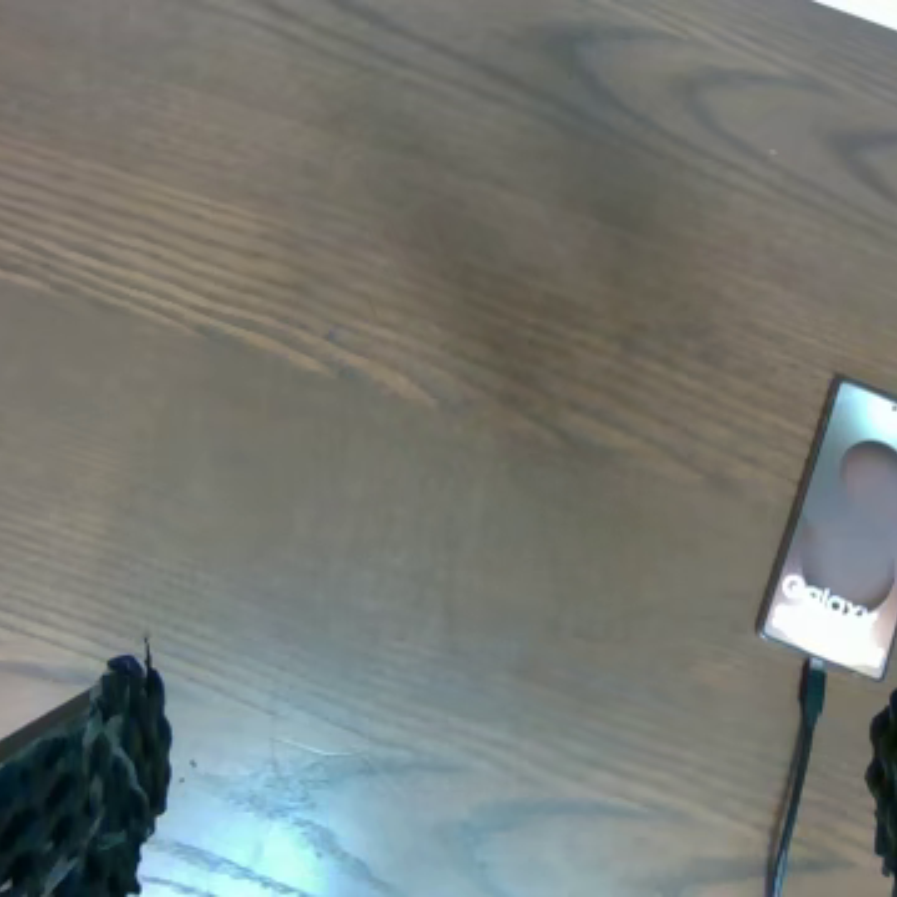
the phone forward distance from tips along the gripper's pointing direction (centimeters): 33.2
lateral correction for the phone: right
